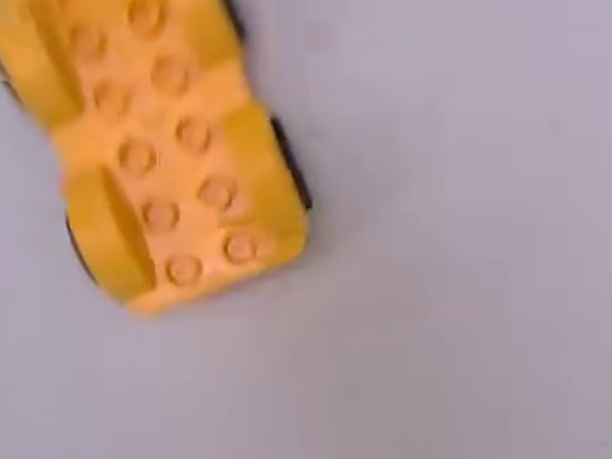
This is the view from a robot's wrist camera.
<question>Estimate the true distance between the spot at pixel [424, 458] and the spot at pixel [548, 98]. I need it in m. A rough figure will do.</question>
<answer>In the real scene, the spot at pixel [424, 458] and the spot at pixel [548, 98] are separated by 0.11m, point to point.</answer>
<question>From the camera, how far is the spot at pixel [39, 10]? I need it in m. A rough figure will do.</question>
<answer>From the viewpoint of this photo, the spot at pixel [39, 10] is 0.18m away.</answer>
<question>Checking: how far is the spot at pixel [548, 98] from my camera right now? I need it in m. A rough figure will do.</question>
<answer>The spot at pixel [548, 98] appears at a camera distance of 0.21m.</answer>
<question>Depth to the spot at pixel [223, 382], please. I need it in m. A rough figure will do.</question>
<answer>In camera coordinates, the spot at pixel [223, 382] has a depth of 0.21m.</answer>
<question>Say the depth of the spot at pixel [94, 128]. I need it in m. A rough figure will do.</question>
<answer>As far as I can tell, the spot at pixel [94, 128] is 0.18m from the camera.</answer>
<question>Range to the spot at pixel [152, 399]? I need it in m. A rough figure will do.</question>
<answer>In camera coordinates, the spot at pixel [152, 399] has a depth of 0.21m.</answer>
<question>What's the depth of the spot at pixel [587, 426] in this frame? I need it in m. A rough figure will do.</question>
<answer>Seen from the camera, the spot at pixel [587, 426] lies at a depth of 0.21m.</answer>
